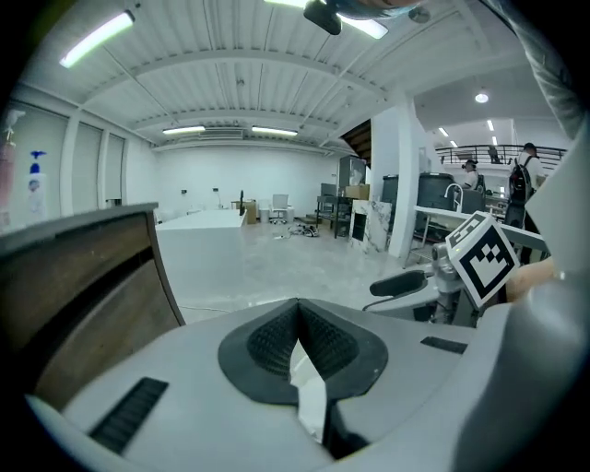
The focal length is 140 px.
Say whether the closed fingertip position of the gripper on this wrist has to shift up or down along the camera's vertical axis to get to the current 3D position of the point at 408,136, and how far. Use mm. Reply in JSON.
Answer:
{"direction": "up", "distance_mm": 1470}

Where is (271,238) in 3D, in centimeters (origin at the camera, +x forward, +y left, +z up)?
(274.3, 48.1, -12.5)

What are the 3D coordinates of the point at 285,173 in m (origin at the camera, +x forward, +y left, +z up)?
(4.729, 0.368, 2.067)

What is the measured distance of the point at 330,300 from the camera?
1.031 metres

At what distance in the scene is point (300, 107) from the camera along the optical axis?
2577 mm

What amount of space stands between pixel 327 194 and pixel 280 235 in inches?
122.87

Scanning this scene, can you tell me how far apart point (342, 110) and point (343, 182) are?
1843 mm

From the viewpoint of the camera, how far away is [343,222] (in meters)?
3.040

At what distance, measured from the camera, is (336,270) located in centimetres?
153.9

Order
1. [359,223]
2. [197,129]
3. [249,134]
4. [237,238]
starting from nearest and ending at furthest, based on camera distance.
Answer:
[237,238], [359,223], [197,129], [249,134]

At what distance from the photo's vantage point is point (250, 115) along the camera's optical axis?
8.672 ft

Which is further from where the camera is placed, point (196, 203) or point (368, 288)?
point (196, 203)

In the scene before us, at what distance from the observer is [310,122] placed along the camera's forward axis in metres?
3.020

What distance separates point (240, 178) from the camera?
4353 millimetres

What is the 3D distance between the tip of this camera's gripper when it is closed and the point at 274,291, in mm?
1133

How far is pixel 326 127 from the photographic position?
10.385 ft

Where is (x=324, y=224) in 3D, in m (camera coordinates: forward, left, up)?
(4.283, -0.909, 0.236)

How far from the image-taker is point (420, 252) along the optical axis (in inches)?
55.13

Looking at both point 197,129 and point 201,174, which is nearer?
point 197,129

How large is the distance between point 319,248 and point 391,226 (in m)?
1.426

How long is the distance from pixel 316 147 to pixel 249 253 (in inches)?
170.61

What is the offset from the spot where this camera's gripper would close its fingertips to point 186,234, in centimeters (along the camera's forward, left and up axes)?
(72.3, 77.0, 3.5)

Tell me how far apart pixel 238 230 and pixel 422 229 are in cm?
254.4

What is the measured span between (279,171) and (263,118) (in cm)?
201.3

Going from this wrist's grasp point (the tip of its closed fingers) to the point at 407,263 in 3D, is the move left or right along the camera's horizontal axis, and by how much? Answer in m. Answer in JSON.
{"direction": "right", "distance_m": 1.564}

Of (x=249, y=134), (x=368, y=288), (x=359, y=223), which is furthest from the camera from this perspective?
(x=249, y=134)

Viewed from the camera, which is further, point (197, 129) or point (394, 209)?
point (197, 129)
